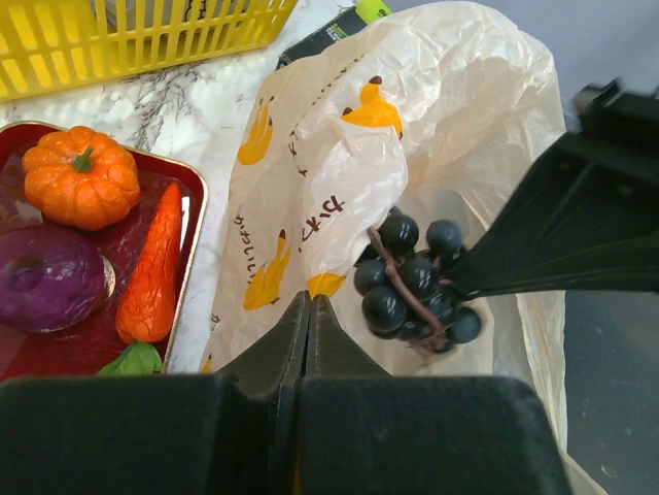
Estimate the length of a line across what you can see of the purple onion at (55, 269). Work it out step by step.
Physical size ≈ 7.3 cm
Endpoints: (55, 227), (55, 330)
Apparent size = 330 - 227 = 103 px
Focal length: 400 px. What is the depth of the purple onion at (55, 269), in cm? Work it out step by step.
Distance = focal length * physical size / apparent size = 400 * 7.3 / 103 = 28.3 cm
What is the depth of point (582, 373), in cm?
50.8
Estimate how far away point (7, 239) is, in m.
0.270
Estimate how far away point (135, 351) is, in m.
0.302
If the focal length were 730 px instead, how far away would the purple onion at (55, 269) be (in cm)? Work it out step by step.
Distance = focal length * physical size / apparent size = 730 * 7.3 / 103 = 51.7 cm
